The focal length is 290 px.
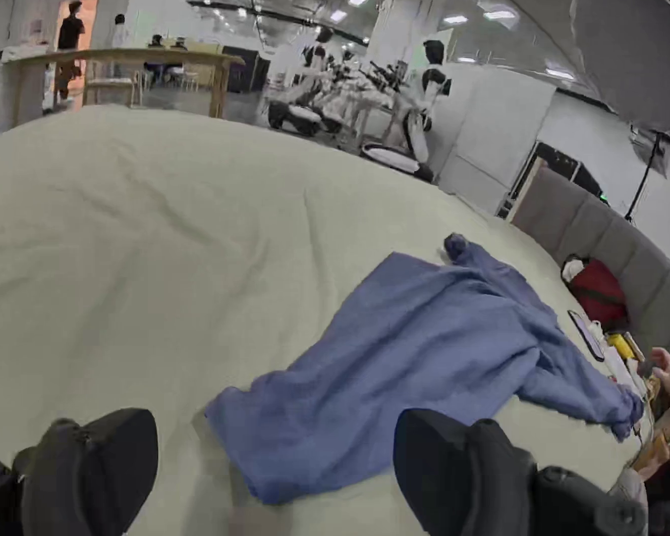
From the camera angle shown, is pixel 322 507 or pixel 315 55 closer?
pixel 322 507

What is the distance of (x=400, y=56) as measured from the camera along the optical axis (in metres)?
4.67

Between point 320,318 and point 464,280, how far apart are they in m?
0.23

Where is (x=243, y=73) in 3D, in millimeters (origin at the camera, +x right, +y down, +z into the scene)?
(-2115, -5137, 6151)

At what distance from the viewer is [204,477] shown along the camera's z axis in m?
0.11

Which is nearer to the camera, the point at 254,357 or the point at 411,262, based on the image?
the point at 254,357

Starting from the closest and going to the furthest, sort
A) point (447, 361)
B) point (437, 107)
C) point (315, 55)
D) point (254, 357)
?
point (254, 357) < point (447, 361) < point (315, 55) < point (437, 107)

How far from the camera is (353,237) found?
0.40m

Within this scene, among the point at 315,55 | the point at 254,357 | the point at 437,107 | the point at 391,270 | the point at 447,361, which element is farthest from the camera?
the point at 437,107

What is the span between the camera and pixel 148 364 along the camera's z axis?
5.61 inches

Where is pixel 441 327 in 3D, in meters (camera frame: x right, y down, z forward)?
(0.107, 0.057, 0.273)

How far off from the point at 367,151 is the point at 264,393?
2.66 m

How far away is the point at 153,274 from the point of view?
0.668 feet

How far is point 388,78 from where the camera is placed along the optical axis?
6.630 ft

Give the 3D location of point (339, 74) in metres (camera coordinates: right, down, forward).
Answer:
(0.163, -2.449, 3.157)

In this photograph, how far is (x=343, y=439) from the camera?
0.506 feet

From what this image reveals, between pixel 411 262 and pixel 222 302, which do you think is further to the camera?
pixel 411 262

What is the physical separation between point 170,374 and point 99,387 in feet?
0.15

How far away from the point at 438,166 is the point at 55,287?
3803 millimetres

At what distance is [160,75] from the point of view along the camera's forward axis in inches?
173.79

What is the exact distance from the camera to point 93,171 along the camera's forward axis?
0.31 metres

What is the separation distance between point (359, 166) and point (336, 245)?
59.7cm

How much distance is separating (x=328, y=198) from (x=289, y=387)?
389 millimetres
